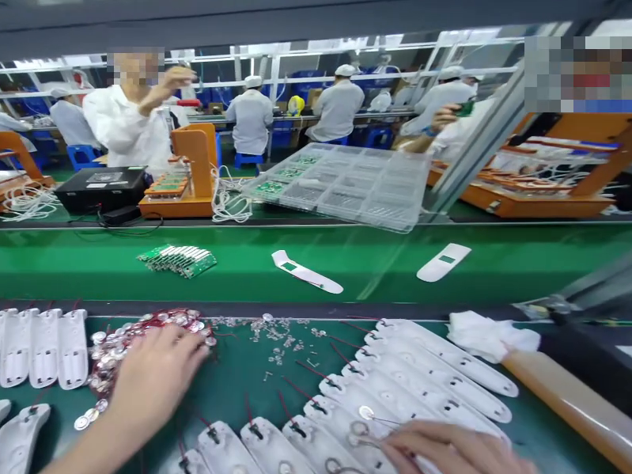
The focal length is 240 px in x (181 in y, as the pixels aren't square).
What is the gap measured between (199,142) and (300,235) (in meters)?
0.465

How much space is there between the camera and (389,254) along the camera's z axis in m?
0.783

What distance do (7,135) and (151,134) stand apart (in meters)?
0.496

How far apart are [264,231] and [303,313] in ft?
1.551

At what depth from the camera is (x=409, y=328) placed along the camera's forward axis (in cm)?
41.5

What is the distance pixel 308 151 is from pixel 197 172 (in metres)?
0.445

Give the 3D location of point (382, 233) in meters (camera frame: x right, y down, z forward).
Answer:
(0.190, -0.011, 0.900)

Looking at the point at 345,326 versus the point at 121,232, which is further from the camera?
the point at 121,232

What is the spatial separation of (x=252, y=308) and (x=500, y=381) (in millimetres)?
312

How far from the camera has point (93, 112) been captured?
67.4 cm

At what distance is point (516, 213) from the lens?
82.9cm

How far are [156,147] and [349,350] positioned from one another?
119.9cm

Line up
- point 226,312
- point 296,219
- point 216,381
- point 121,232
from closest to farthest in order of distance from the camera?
point 216,381, point 226,312, point 121,232, point 296,219

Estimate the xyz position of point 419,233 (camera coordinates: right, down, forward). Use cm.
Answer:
(26.0, -1.2, 82.0)

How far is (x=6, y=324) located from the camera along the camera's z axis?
0.228 m

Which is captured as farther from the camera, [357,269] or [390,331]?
[357,269]

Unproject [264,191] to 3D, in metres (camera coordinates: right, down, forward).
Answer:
(-0.123, -0.150, 0.609)

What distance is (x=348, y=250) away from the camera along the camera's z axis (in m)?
0.774

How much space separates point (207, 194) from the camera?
1.975ft

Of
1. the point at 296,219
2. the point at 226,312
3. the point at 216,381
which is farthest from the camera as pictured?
the point at 296,219

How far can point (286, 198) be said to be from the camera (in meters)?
0.589

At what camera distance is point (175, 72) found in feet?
1.829
